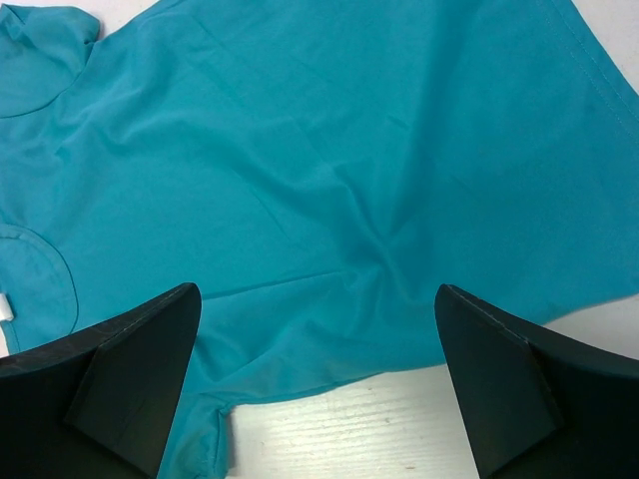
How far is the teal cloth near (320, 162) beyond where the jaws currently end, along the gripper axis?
Roughly 17 cm.
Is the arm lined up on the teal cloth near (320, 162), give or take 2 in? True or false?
False.
